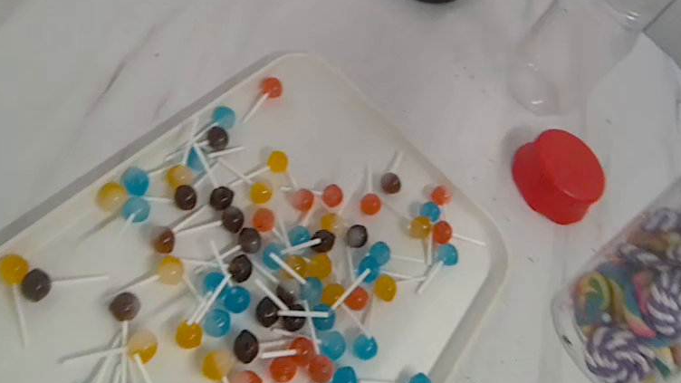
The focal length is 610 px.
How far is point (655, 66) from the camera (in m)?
0.674
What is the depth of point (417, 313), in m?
0.389
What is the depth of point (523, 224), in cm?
47.0
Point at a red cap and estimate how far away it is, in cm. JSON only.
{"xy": [558, 173], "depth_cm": 46.8}
